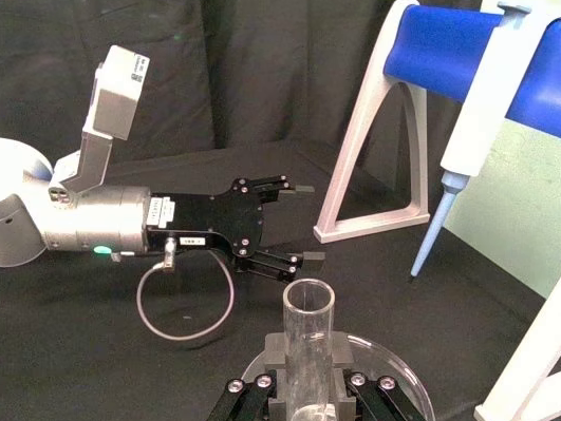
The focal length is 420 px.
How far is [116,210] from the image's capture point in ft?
1.083

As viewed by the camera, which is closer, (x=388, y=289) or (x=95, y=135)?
(x=95, y=135)

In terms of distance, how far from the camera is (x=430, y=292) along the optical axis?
0.454m

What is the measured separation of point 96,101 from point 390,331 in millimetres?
327

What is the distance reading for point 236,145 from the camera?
81.5 centimetres

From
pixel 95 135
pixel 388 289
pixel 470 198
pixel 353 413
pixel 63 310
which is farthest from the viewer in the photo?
pixel 470 198

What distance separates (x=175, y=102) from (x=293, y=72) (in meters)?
0.221

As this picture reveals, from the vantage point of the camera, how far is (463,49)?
35.0cm

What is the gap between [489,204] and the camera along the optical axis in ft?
2.790

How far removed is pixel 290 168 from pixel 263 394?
1.981ft

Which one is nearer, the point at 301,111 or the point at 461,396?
the point at 461,396

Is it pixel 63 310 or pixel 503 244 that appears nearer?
pixel 63 310

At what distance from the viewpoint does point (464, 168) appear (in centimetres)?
31.4

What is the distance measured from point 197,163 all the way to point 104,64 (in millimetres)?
500

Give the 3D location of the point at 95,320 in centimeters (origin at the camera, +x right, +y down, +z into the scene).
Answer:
(-18.2, 10.8, 40.3)

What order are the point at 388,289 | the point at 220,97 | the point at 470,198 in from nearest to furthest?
the point at 388,289, the point at 220,97, the point at 470,198

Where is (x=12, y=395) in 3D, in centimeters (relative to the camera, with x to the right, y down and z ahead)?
(-21.8, 15.0, 32.9)

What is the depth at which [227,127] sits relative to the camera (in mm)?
792

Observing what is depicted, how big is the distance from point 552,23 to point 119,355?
42.4cm

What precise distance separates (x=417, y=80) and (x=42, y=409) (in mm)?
430

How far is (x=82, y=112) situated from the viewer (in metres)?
0.682

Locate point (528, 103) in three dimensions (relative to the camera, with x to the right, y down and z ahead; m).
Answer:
(0.175, -0.075, 0.295)

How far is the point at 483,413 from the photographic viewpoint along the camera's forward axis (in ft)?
1.039
